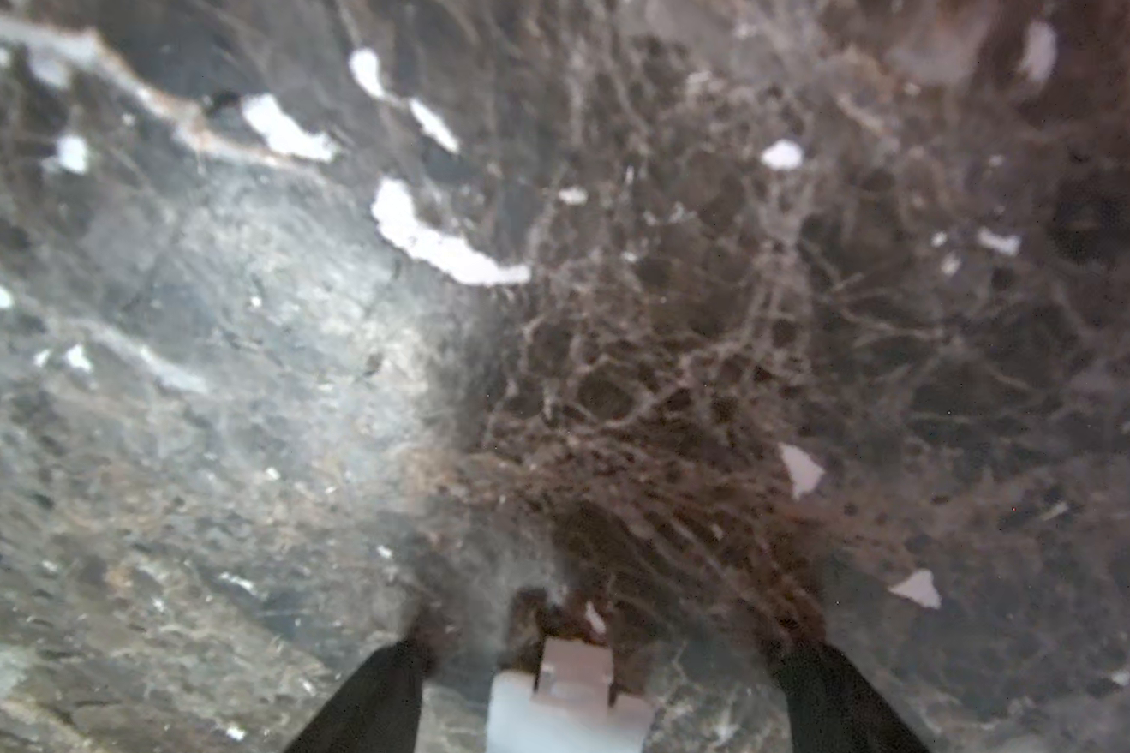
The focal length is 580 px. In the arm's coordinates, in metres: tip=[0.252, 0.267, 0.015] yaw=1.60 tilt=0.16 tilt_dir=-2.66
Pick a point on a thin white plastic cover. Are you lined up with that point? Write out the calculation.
Thin white plastic cover: at (564, 744)
Going straight down, the gripper lands at: (593, 680)
Error right in the image ≈ -0.004 m
Error up in the image ≈ -0.005 m
Image right, in the arm's axes = (cos(yaw), sin(yaw)) = (cos(1.60), sin(1.60)) = (-0.029, 1.000)
Image up, in the arm's axes = (-sin(yaw), cos(yaw)) = (-1.000, -0.029)
Move = error right × image right + error up × image up = -0.004 × (-0.029, 1.000) + (-0.005) × (-1.000, -0.029) = (0.005, -0.004) m
New position = tip + move = (0.252, 0.267) + (0.005, -0.004) = (0.257, 0.263) m
Length of the move = √(0.005² + (-0.004)²) = 0.006 m
Lined up (within 0.02 m)? 0.006 < 0.02, so yes
